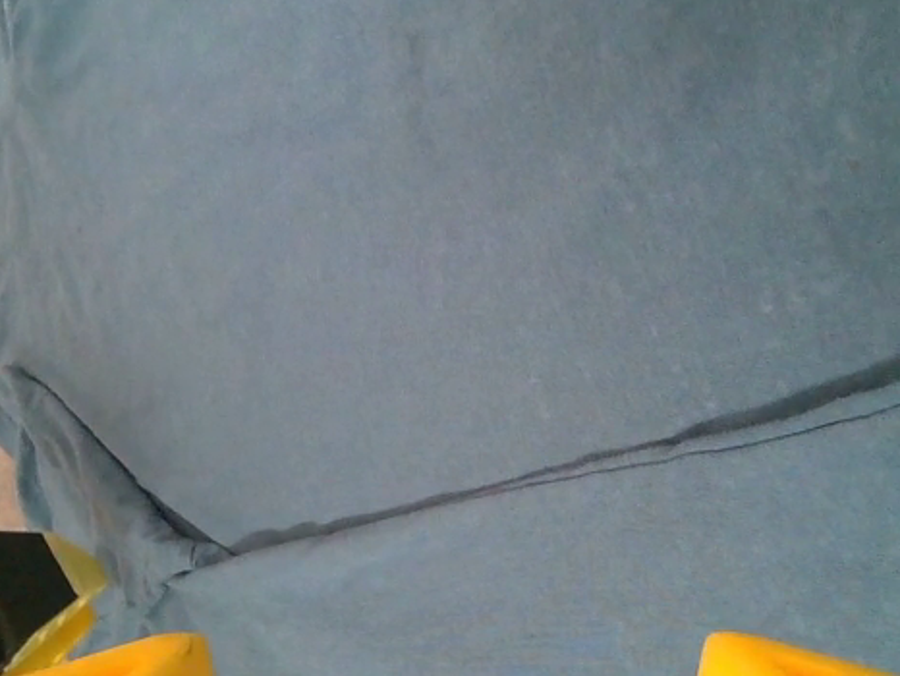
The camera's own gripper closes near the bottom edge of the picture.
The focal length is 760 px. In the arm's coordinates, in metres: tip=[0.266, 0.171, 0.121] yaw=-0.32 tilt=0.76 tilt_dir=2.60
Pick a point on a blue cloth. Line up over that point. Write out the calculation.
Blue cloth: at (356, 234)
Where the gripper would land: (777, 439)
Offset right in the picture ≈ -0.135 m
Offset up in the picture ≈ 0.036 m
Picture right, in the arm's axes = (cos(yaw), sin(yaw)) = (cos(-0.32), sin(-0.32)) = (0.949, -0.315)
Picture up, in the arm's axes = (-sin(yaw), cos(yaw)) = (0.315, 0.949)
Move = offset right * picture right + offset up * picture up = -0.135 * (0.949, -0.315) + 0.036 * (0.315, 0.949) = (-0.117, 0.077) m
Target = tip + move = (0.266, 0.171) + (-0.117, 0.077) = (0.149, 0.248) m
Length of the move = sqrt((-0.117)^2 + 0.077^2) = 0.140 m
Lined up to begin with (within 0.02 m)? 0.140 >= 0.02, so no
